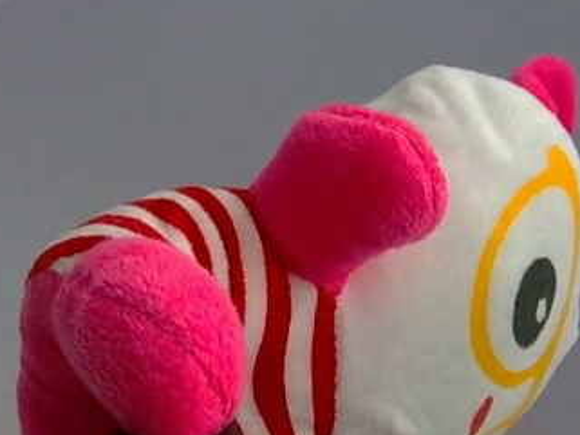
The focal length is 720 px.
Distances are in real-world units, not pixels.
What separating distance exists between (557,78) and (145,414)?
0.487 ft

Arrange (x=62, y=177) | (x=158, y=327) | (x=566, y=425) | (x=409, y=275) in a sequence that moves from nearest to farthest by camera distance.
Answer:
1. (x=158, y=327)
2. (x=409, y=275)
3. (x=566, y=425)
4. (x=62, y=177)

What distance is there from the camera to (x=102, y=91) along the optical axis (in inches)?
29.64

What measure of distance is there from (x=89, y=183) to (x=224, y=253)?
63.7 centimetres

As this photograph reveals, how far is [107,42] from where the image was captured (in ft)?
2.49

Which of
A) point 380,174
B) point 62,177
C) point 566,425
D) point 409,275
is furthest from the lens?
point 62,177

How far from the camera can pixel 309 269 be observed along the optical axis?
0.15 m

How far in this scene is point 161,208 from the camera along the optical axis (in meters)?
0.14

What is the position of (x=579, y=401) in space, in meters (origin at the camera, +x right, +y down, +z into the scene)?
(0.200, 0.129, 0.508)

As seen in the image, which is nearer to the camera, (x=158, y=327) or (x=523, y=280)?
(x=158, y=327)

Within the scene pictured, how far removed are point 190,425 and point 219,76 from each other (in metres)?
0.61

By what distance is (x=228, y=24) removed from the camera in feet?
2.26

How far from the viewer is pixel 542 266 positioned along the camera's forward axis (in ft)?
0.57

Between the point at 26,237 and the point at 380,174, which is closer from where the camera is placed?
the point at 380,174

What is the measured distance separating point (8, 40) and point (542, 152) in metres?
0.78

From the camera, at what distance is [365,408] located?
0.16 metres

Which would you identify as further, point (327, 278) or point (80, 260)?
point (327, 278)

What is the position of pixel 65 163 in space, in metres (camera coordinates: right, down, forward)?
(-0.242, -0.059, 0.763)

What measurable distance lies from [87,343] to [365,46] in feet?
1.78

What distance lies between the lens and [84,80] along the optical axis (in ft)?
2.52

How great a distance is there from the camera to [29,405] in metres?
0.12

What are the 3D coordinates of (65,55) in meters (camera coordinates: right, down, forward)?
(-0.246, -0.178, 0.784)

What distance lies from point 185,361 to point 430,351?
7.6cm
